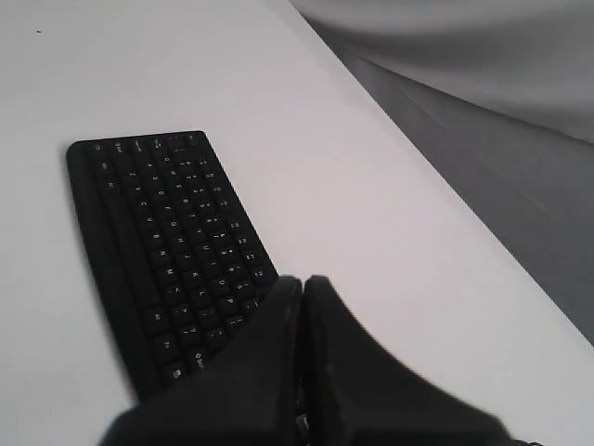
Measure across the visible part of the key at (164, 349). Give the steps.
True size ≈ 2.0 cm
Edge pixels: (160, 335), (169, 361)
Apparent size = √((169 − 160)² + (361 − 335)²) = 28 px
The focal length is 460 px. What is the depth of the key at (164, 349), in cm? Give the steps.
Depth = focal length × true size / apparent size = 460 × 2.0 / 28 = 32.9 cm
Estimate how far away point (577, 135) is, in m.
0.888
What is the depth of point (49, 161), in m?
0.438
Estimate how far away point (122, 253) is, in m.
0.383
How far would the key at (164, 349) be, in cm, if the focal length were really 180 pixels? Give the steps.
Depth = focal length × true size / apparent size = 180 × 2.0 / 28 = 12.9 cm
